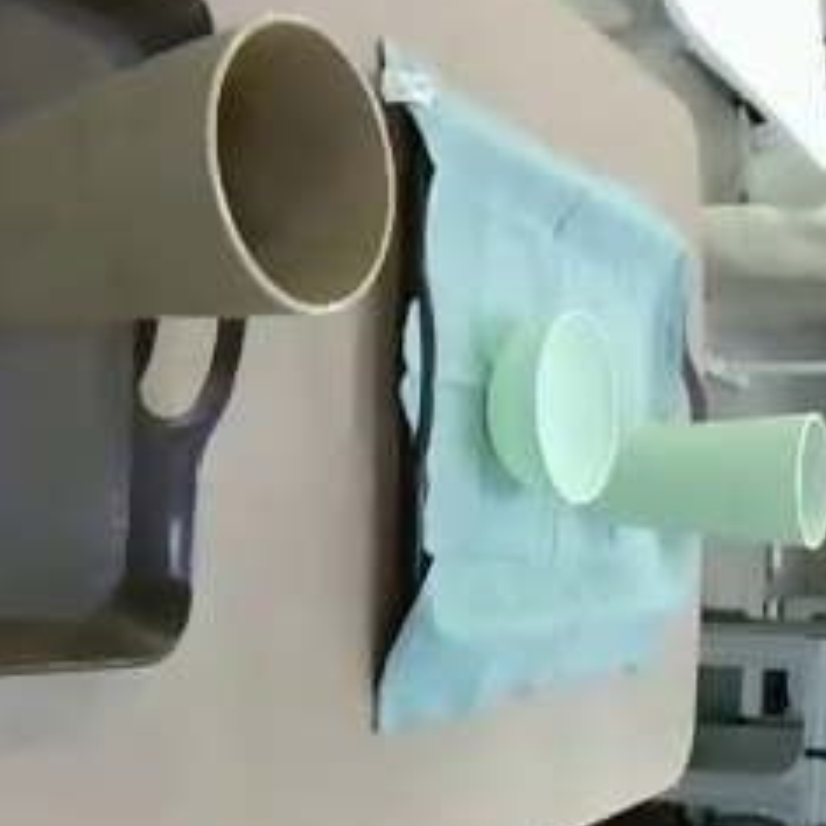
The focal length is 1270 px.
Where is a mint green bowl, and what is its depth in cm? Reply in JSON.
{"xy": [551, 393], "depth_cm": 76.5}
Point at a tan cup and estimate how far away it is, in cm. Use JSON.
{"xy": [215, 183], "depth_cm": 33.4}
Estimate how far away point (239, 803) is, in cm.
66.9
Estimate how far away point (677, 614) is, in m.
1.062
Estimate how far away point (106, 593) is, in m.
0.563
